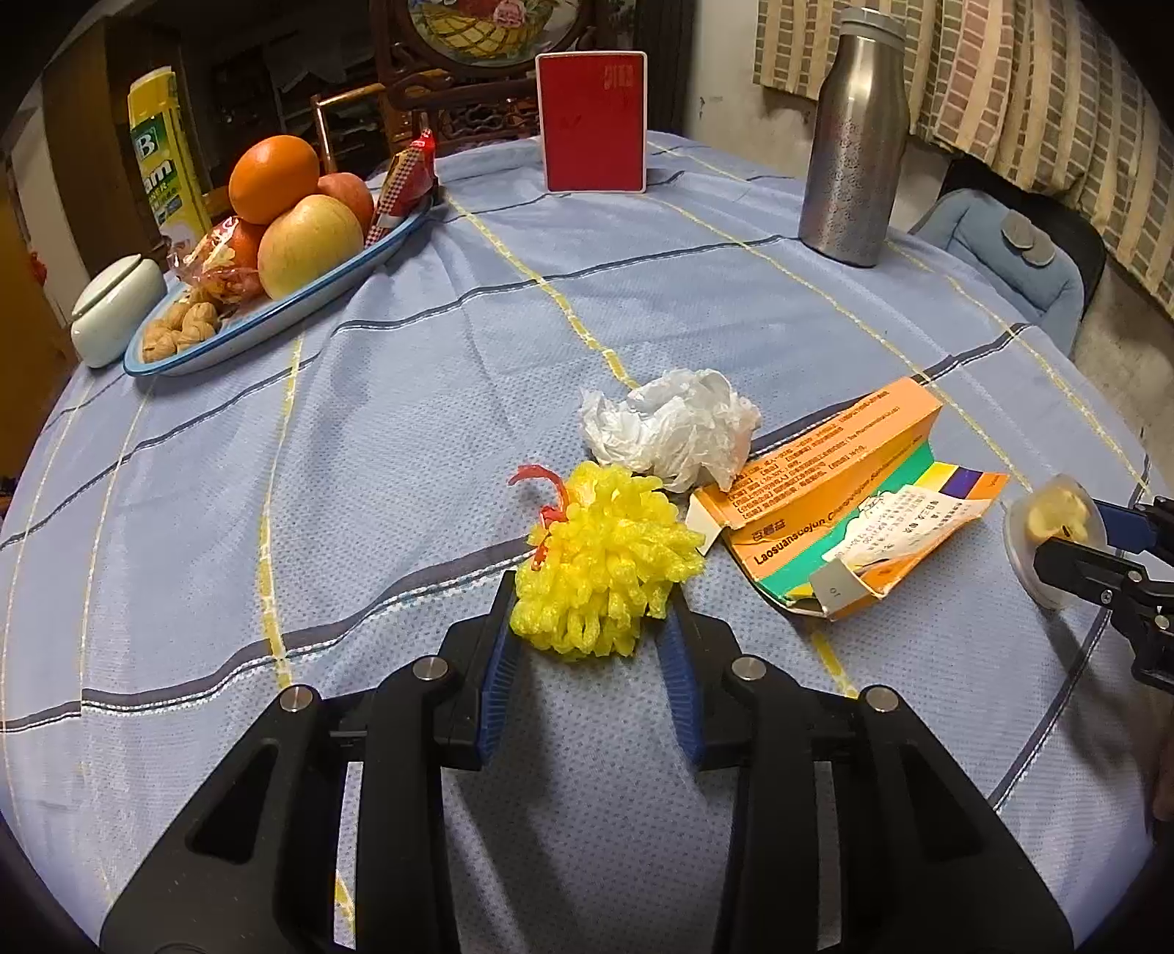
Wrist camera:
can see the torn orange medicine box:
YES.
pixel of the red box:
(591, 122)
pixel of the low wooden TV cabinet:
Not in this picture.
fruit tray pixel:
(272, 323)
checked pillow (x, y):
Not in the image.
